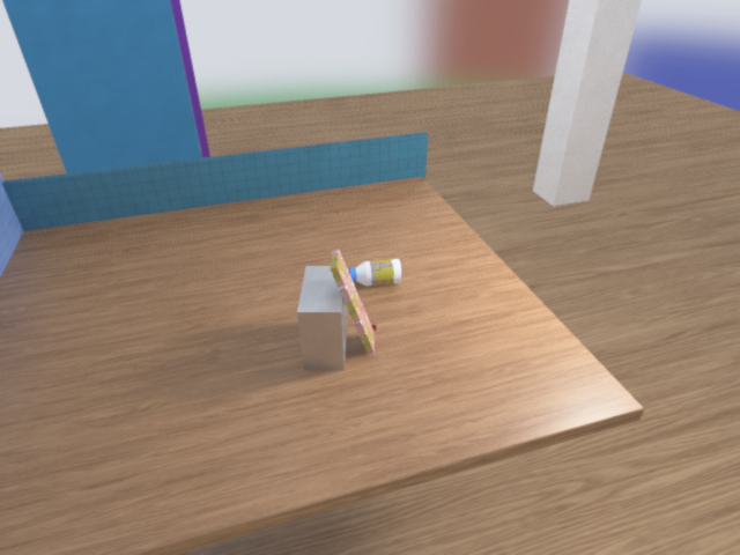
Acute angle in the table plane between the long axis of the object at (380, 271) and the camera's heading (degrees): 83 deg
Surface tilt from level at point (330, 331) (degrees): 90 deg
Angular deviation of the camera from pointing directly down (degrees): 55 deg
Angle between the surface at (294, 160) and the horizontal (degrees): 90 deg
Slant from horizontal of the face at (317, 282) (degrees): 0 deg
